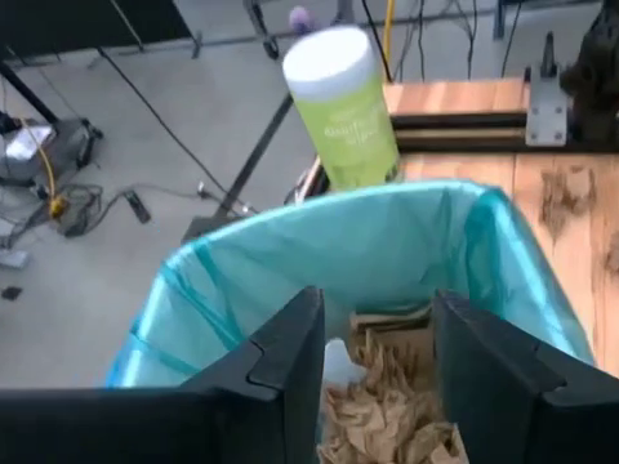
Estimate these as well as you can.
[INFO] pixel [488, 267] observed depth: 19 centimetres
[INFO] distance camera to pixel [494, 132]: 59 centimetres
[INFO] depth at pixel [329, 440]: 23 centimetres
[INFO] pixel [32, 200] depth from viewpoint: 251 centimetres
